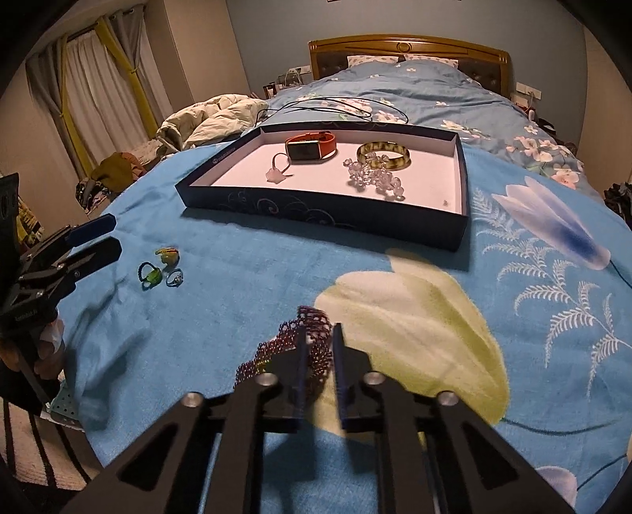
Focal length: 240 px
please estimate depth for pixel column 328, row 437 Roughly 9.5 centimetres.
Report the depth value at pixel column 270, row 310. Roughly 14.8 centimetres.
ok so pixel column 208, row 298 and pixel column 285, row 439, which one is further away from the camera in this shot Pixel column 208, row 298.
